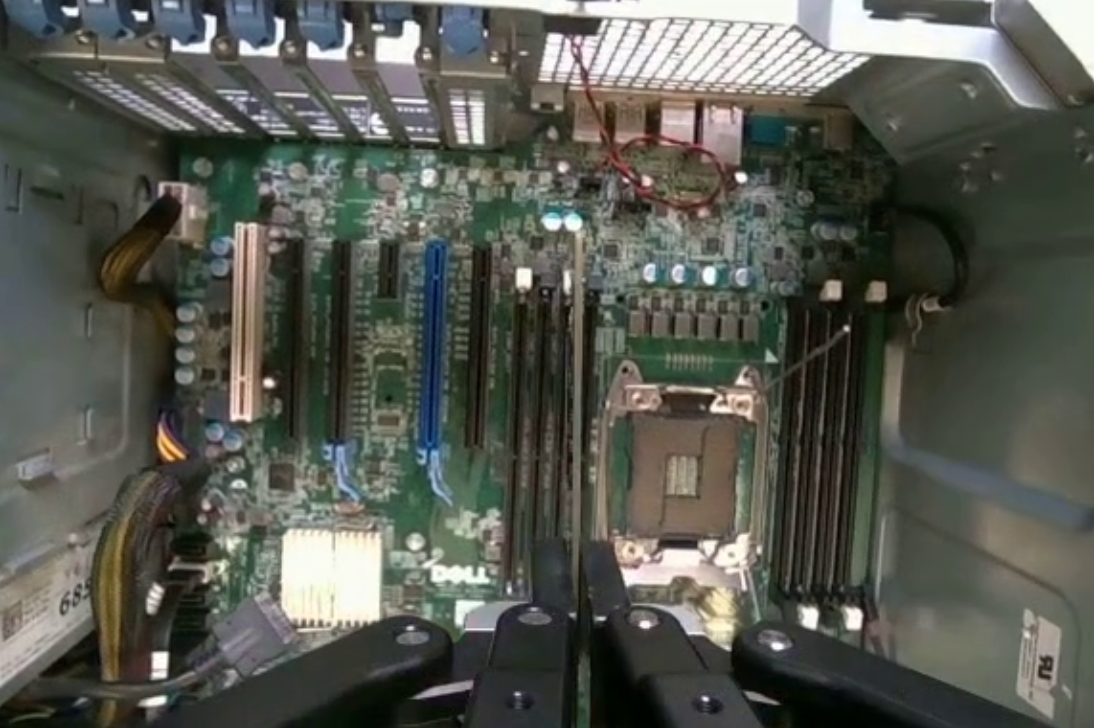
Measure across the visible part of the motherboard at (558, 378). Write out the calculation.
Actual span ≈ 28.0 cm
Endpoints: (175, 382), (793, 376)
Apparent span = √((793 - 175)² + (382 - 376)²) = 618 px
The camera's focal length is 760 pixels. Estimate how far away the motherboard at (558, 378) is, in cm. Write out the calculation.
Depth = focal length · actual span / apparent span = 760 · 28.0 / 618 = 34.4 cm
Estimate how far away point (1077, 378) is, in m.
0.243
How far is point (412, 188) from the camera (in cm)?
33.8
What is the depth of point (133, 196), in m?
0.312
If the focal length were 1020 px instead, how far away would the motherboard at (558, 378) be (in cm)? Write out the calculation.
Depth = focal length · actual span / apparent span = 1020 · 28.0 / 618 = 46.2 cm
